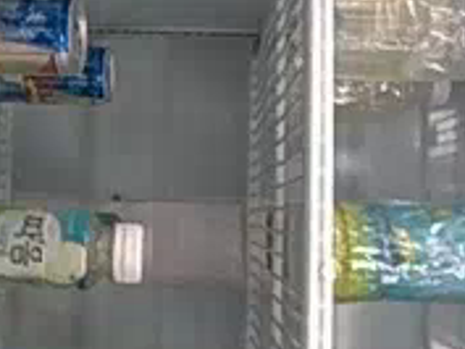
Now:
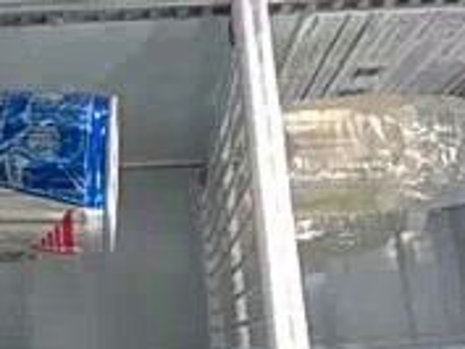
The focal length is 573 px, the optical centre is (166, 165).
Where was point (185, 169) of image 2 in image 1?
[242, 37]
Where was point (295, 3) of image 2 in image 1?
out of view
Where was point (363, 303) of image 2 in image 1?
[384, 167]
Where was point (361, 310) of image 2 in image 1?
[381, 174]
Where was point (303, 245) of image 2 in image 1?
[337, 107]
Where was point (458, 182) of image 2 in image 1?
out of view
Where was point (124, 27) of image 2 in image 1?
out of view
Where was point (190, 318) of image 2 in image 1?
[232, 167]
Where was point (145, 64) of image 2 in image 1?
out of view
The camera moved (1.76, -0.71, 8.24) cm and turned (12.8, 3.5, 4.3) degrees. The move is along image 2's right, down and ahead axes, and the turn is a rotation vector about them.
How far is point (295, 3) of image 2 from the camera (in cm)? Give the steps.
In image 1: out of view, so can't triangulate
Depth ≈ 30.6 cm
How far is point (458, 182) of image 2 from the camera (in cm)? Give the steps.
In image 1: out of view, so can't triangulate
Depth ≈ 28.1 cm
